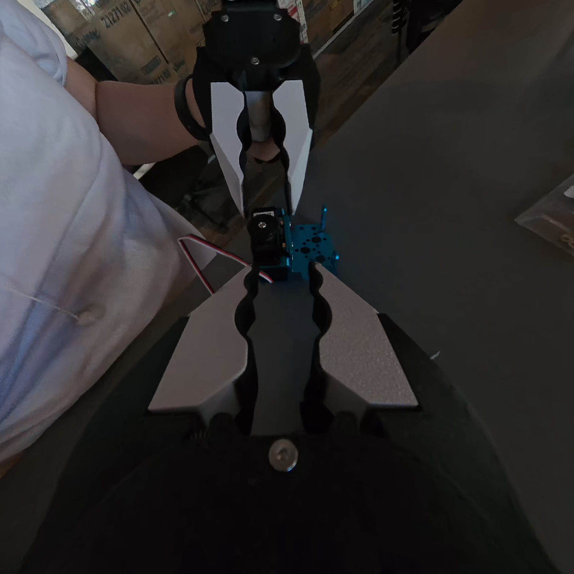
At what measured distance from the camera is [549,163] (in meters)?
0.17

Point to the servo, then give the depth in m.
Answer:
(265, 241), 0.155 m

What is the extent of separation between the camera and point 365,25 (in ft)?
7.93

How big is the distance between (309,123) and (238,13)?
0.10 m

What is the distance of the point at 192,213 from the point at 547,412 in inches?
83.70

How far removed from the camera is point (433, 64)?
260 millimetres

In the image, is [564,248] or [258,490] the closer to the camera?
[258,490]

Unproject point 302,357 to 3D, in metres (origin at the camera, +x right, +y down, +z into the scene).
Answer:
(0.011, 0.049, 0.170)

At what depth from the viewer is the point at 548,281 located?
14.4 cm

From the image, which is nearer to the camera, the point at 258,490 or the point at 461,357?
the point at 258,490

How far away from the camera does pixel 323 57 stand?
2.41m

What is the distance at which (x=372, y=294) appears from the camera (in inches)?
6.82

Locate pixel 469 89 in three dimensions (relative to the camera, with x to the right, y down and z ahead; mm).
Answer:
(172, -186, 228)

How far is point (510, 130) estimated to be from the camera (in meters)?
0.20

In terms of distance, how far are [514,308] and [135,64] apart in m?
2.42

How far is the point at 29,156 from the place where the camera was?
17.8 centimetres

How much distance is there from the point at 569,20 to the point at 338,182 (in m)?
0.26

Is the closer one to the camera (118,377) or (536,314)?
(536,314)
